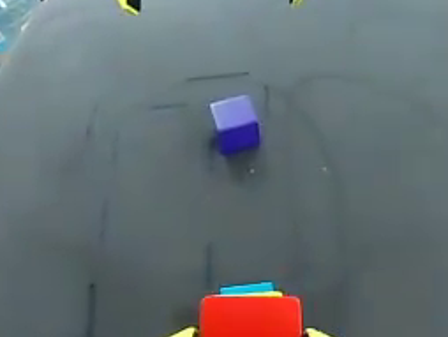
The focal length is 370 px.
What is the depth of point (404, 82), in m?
0.320
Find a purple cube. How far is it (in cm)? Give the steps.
Location: (235, 115)
Endpoints: (231, 97), (241, 151)
Span in pixels = √((241 − 231)² + (151 − 97)²) = 55 px
Real span ≈ 4.2 cm
Distance = focal length × real span / span in pixels = 370 × 4.2 / 55 = 28.3 cm
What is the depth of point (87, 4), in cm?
44.1
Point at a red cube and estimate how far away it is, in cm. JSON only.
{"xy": [251, 336], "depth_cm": 10.5}
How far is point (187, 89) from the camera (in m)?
0.331
